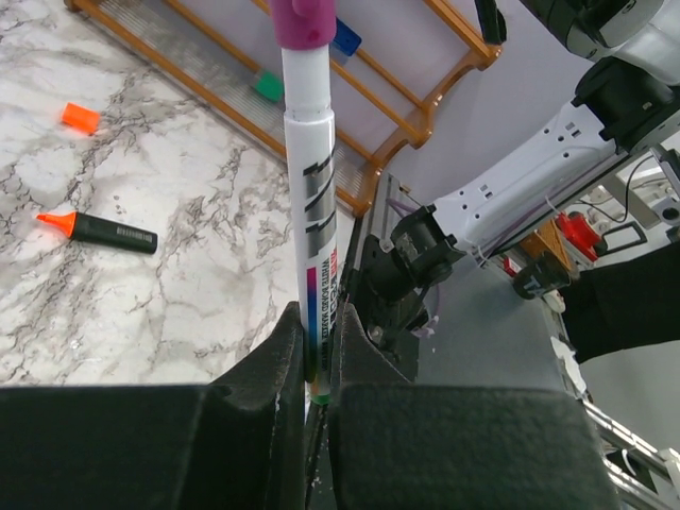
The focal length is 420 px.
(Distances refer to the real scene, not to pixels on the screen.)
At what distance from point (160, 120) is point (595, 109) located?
1.650 feet

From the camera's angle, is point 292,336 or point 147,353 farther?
point 147,353

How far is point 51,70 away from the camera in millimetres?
466

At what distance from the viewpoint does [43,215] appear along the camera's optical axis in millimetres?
357

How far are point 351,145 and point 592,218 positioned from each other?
3.450 ft

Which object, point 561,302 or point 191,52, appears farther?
point 561,302

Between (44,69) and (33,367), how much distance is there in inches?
13.76

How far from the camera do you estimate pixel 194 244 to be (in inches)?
17.89

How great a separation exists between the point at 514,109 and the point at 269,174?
43.9 cm

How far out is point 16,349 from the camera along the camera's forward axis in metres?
0.30

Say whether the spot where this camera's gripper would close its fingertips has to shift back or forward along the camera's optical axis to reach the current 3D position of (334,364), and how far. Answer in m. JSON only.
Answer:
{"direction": "back", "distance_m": 0.054}

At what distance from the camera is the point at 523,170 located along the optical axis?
451mm

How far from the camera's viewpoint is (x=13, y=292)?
319 millimetres

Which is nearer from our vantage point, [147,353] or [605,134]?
[147,353]

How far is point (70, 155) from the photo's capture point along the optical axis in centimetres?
42.0

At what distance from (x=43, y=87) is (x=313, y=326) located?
19.80 inches

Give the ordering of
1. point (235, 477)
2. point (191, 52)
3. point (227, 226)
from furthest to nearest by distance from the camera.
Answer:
point (191, 52) → point (227, 226) → point (235, 477)

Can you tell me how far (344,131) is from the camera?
0.78 m

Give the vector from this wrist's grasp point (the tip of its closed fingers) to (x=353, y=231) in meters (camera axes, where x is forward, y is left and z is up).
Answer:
(0.516, -0.022, 0.065)

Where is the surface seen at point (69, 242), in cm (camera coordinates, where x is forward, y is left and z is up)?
(36.8, 24.5, 1.6)

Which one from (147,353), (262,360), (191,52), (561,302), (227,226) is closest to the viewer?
(262,360)

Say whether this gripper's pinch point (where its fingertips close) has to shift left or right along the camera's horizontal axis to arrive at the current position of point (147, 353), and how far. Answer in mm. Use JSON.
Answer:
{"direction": "left", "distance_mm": 162}

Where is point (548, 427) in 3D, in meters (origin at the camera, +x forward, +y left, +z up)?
(0.032, -0.016, -0.013)

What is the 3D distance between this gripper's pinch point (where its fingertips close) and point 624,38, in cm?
23.3

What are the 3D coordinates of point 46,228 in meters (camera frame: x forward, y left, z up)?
(0.362, 0.262, 0.027)

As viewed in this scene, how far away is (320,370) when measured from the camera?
0.12 metres

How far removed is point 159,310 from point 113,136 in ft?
0.73
